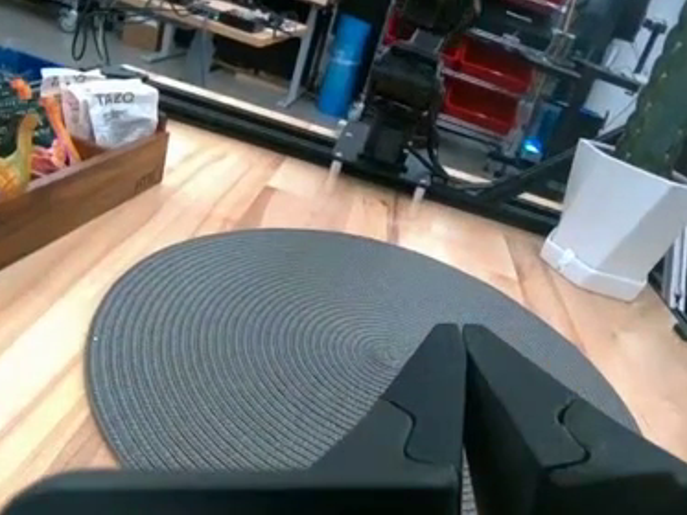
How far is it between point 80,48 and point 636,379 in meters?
3.65

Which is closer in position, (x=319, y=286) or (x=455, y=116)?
(x=319, y=286)

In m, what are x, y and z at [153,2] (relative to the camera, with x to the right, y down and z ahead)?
(-0.589, -0.802, 1.929)

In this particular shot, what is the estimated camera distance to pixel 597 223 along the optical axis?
606 millimetres

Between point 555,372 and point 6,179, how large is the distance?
0.40 metres

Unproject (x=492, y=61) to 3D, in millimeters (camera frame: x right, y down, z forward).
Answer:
(1085, -1422, 4213)

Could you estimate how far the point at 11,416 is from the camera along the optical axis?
29.2cm

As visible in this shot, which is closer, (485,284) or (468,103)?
(485,284)

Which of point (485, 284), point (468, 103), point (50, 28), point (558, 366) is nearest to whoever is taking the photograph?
point (558, 366)

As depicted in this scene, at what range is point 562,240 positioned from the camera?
2.125 ft

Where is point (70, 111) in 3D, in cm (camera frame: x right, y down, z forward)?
(-21.3, -11.6, 49.3)

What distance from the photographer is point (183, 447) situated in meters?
0.30

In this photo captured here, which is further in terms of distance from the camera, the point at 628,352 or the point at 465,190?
the point at 465,190

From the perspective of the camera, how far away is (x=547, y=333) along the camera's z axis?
0.51 metres

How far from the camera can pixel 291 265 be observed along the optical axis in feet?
1.61

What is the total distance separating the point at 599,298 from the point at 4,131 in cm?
54.9

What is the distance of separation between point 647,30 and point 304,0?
7.778ft

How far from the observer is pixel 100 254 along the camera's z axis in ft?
1.43

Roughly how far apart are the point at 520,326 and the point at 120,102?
0.38 meters

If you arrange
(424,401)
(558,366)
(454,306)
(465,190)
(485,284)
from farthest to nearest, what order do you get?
(465,190)
(485,284)
(454,306)
(558,366)
(424,401)

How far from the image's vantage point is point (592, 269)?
24.33 inches

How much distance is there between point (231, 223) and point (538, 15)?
162.27 inches

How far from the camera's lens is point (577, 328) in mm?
538
